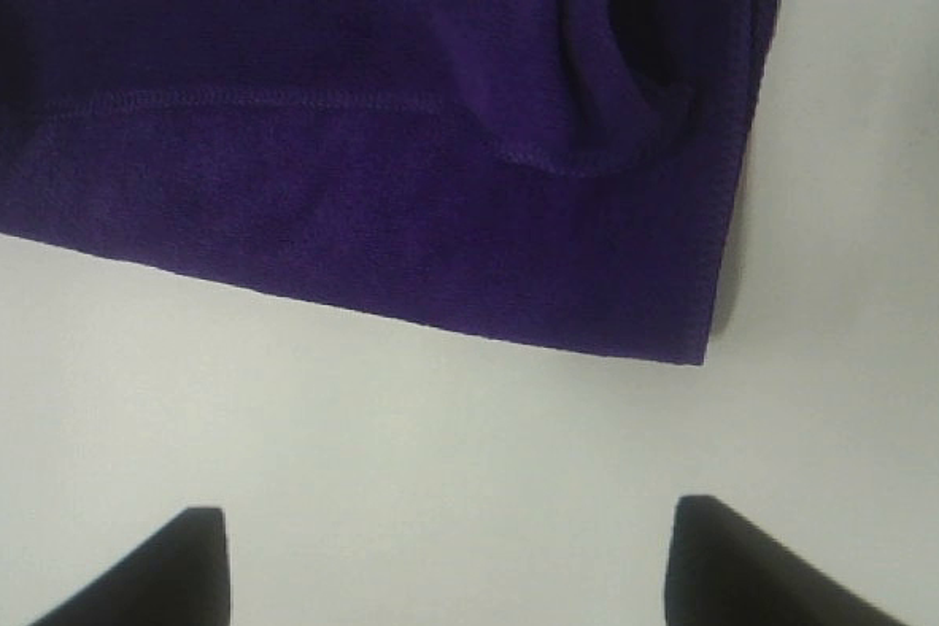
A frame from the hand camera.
Input: Sideways and up-down adjustment to point the claw at the stitched hem shows seen at 332,177, in millimeters? Use signs: + is left and up.
Output: [+30, +36]
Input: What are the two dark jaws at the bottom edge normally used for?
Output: Gripping objects
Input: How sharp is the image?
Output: The image is slightly soft and grainy.
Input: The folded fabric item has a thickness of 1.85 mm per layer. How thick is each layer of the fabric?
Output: 1.85 mm
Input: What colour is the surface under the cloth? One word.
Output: White
Input: What forward distance along the gripper's axis separates the fingertips from the stitched hem shows seen at 332,177, in millimeters?
Output: 145
